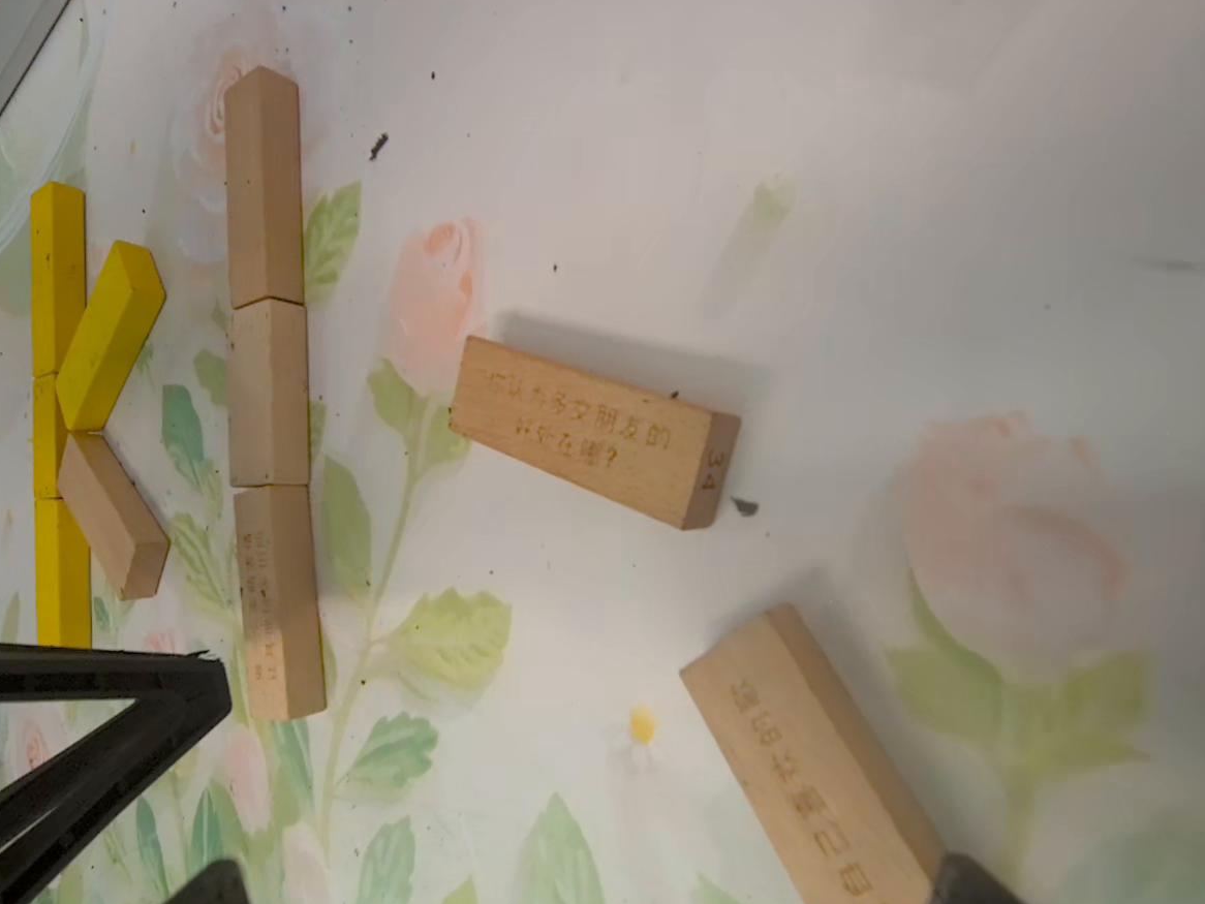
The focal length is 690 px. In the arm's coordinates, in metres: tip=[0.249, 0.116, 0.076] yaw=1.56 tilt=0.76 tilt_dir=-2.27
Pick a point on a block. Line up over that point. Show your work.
Block: at (856, 840)
Where the gripper would land: (752, 754)
Offset right in the image ≈ 0.020 m
Offset up in the image ≈ -0.011 m
Image right, in the arm's axes = (cos(yaw), sin(yaw)) = (cos(1.56), sin(1.56)) = (0.011, 1.000)
Image up, in the arm's axes = (-sin(yaw), cos(yaw)) = (-1.000, 0.011)
Move = offset right * image right + offset up * image up = 0.020 * (0.011, 1.000) + (-0.011) * (-1.000, 0.011) = (0.011, 0.020) m
New position = tip + move = (0.249, 0.116) + (0.011, 0.020) = (0.260, 0.136) m
Distance to move = sqrt(0.011^2 + 0.020^2) = 0.023 m
Already lined up (within 0.02 m)? 0.023 >= 0.02, so no
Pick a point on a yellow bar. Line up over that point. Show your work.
Yellow bar: at (125, 307)
Where the gripper would land: (752, 754)
Offset right in the image ≈ -0.291 m
Offset up in the image ≈ 0.120 m
Image right, in the arm's axes = (cos(yaw), sin(yaw)) = (cos(1.56), sin(1.56)) = (0.011, 1.000)
Image up, in the arm's axes = (-sin(yaw), cos(yaw)) = (-1.000, 0.011)
Move = offset right * image right + offset up * image up = -0.291 * (0.011, 1.000) + 0.120 * (-1.000, 0.011) = (-0.123, -0.290) m
New position = tip + move = (0.249, 0.116) + (-0.123, -0.290) = (0.126, -0.174) m
Distance to move = sqrt((-0.123)^2 + (-0.290)^2) = 0.315 m
Already lined up (within 0.02 m)? 0.315 >= 0.02, so no
